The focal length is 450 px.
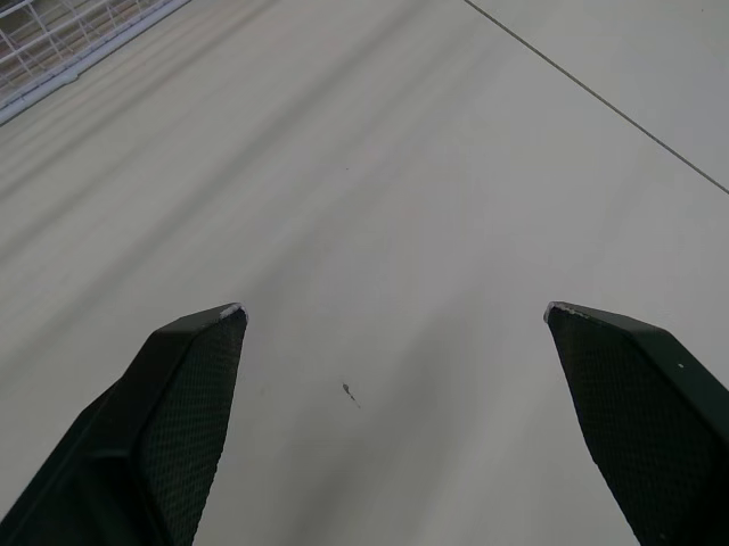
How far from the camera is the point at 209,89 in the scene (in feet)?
0.750

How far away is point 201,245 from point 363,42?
147 mm

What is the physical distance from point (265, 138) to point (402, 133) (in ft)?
0.221

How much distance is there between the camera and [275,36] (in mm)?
245

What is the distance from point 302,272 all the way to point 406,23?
168 mm

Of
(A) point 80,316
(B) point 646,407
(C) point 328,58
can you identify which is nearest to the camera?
(B) point 646,407

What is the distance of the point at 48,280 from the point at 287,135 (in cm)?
12.3

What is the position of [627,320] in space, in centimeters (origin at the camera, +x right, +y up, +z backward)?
(4.7, -0.8, -7.9)

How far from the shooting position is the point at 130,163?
8.26 inches

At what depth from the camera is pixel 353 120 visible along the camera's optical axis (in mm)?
224

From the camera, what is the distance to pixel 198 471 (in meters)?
0.072

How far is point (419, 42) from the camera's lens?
0.819 feet

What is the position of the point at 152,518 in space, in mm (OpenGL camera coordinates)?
(-29, -33, -61)

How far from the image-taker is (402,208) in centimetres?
20.3

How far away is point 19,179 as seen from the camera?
203 mm

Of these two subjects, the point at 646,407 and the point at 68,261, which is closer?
the point at 646,407

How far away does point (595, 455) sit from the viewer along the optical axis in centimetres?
8.3

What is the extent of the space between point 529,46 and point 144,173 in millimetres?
221

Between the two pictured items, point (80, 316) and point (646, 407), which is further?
point (80, 316)

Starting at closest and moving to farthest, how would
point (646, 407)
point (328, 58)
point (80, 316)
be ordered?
1. point (646, 407)
2. point (80, 316)
3. point (328, 58)

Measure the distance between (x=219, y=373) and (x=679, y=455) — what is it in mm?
75

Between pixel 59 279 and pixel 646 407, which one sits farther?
pixel 59 279

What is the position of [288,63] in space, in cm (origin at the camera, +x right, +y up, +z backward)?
(-4.2, 11.5, -23.7)
